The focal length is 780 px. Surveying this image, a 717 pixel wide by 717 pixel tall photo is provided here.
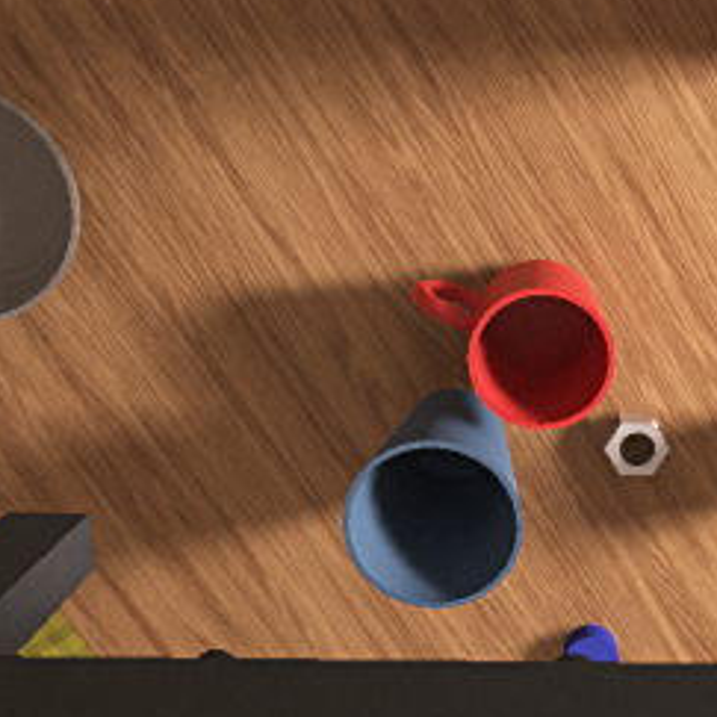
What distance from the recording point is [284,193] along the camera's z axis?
0.454 m

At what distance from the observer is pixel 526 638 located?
1.648ft

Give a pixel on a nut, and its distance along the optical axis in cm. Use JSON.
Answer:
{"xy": [644, 458], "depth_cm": 44.3}

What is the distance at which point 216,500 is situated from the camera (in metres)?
0.518

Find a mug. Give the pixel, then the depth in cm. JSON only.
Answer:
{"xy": [529, 343], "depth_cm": 44.4}

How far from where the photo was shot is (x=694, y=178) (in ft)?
1.317

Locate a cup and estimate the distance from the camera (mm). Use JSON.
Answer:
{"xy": [438, 506], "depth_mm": 451}

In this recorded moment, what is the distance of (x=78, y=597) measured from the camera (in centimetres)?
55.7

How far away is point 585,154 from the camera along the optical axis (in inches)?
16.18

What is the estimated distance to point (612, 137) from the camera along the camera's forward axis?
1.329 feet

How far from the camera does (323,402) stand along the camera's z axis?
0.485 meters

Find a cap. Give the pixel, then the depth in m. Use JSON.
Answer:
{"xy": [591, 644], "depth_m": 0.479}
